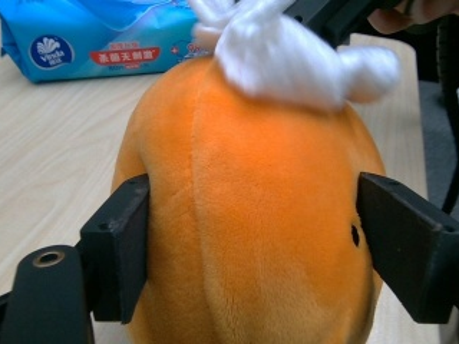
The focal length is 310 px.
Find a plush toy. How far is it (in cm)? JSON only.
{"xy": [248, 142], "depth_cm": 7.3}
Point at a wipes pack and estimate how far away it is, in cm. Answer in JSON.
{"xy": [71, 39], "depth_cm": 26.2}
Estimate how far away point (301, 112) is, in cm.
8.0
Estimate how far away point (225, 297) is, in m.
0.066
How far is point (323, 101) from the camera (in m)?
0.083
